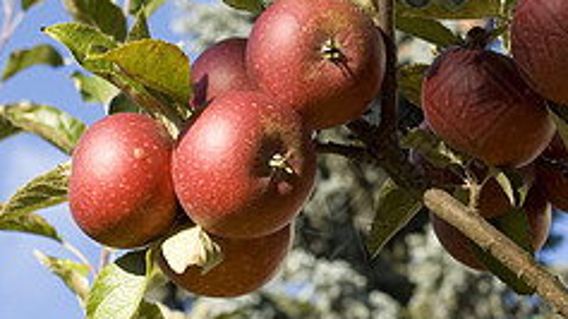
Input: does the apple cluster at (233, 145) sit further than 100 centimetres away from the lens
Output: nope
Input: Depth of the spot at pixel (355, 73) from the viewer? (Unit: centimetres) Round it. Leave out the unit.
Output: 83
Input: Please report the distance between the lens and the spot at pixel (281, 63). (Unit: centimetres) Round it. Leave out the unit.
Output: 84
Input: How far is the spot at pixel (144, 233) from me, looking through this camera? (Unit: centimetres) Round it. Leave out the unit.
Output: 84
Input: how far the spot at pixel (355, 73) from the apple cluster at (233, 145)
(Unit: centimetres) Round it. Leave out the unit.
Output: 7
Input: depth from camera for the spot at pixel (133, 289)
(Unit: centimetres) Round it. Leave out the unit.
Output: 85
Input: what is distance between the spot at pixel (281, 63) and the spot at pixel (133, 289)
(Unit: centimetres) Round it. Leave out the unit.
Output: 13
